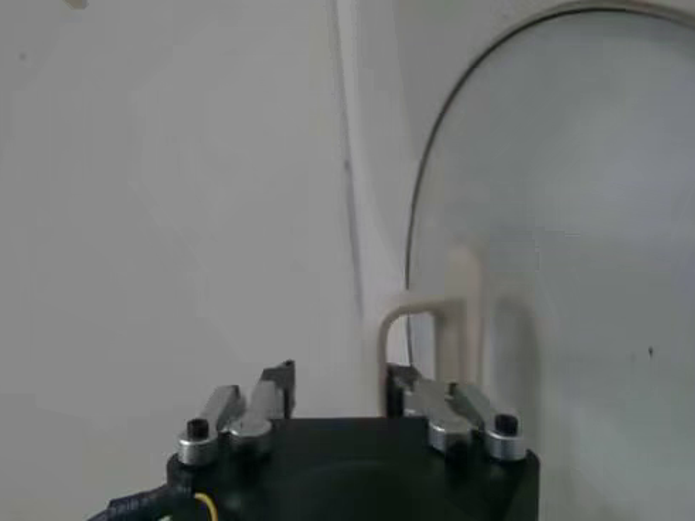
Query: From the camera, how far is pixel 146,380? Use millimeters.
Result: It's about 497 mm away.
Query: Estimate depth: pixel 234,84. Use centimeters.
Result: Maybe 48.1 cm.
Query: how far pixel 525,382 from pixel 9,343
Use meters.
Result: Roughly 0.504 m.
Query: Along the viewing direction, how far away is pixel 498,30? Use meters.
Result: 0.210 m from the camera.
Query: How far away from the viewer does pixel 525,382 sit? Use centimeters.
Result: The depth is 22.1 cm.
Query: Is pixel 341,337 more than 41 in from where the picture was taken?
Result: no
